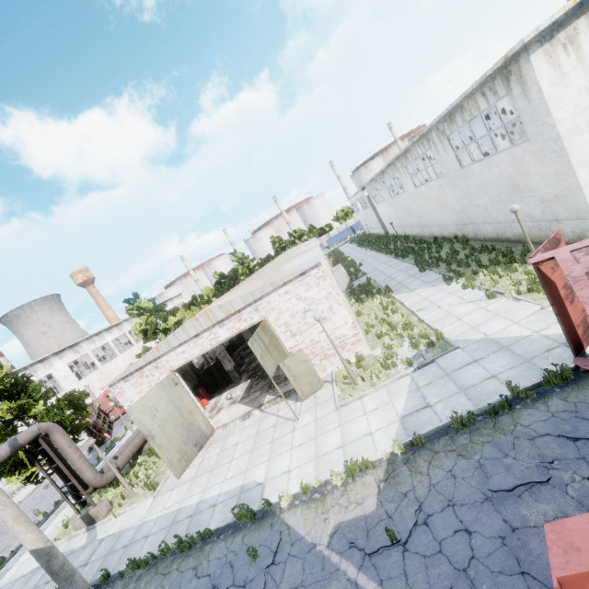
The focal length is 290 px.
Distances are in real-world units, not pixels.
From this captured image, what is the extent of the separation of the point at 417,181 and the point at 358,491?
138 feet

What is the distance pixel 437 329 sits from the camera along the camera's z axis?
11.7 meters

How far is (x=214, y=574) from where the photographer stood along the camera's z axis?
7.64 metres

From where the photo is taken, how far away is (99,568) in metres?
10.5

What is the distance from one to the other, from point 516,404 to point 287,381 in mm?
10660

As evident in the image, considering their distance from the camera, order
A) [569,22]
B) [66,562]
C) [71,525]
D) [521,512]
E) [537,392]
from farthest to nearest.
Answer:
1. [71,525]
2. [569,22]
3. [66,562]
4. [537,392]
5. [521,512]

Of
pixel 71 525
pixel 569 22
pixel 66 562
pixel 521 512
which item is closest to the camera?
pixel 521 512

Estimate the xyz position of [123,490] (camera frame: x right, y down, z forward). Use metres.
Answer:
(-8.82, 10.11, 15.22)

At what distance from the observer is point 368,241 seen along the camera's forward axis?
1799 inches

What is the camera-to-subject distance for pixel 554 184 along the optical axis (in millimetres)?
11891

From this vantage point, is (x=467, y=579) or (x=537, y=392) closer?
(x=467, y=579)

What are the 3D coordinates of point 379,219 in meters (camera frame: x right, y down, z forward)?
(12.99, -11.45, 44.94)

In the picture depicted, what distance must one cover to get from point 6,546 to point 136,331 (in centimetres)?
1527

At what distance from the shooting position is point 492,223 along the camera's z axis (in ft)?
56.8

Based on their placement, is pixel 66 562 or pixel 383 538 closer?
pixel 383 538

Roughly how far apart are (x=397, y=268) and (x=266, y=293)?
15.3 metres

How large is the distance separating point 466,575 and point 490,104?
1622 centimetres

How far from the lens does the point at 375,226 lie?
163 ft

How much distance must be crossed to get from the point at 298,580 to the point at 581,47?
58.5ft

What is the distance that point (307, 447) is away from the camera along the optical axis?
10.3 meters

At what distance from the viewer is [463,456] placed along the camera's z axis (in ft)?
22.7

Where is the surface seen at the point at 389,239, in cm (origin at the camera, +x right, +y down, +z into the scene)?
(1255, -722, 3881)
